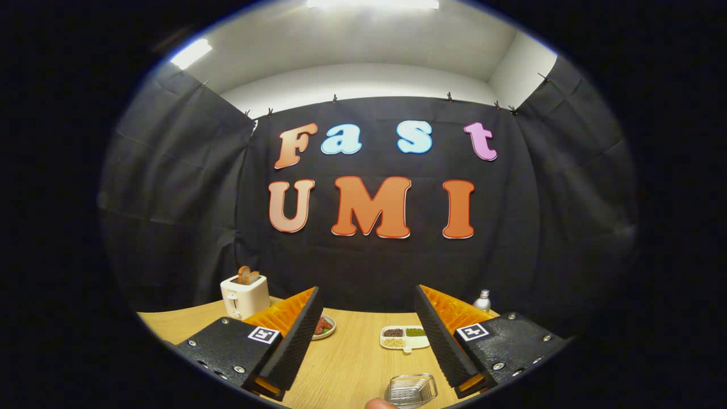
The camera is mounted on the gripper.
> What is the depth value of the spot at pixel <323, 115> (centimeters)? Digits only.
96.4
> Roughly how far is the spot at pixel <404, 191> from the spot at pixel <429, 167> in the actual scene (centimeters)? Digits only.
17.7
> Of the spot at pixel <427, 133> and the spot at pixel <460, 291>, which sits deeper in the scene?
spot at pixel <427, 133>
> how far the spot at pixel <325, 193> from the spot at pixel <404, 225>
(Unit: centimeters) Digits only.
40.5
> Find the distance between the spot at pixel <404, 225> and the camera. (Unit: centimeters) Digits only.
78.8
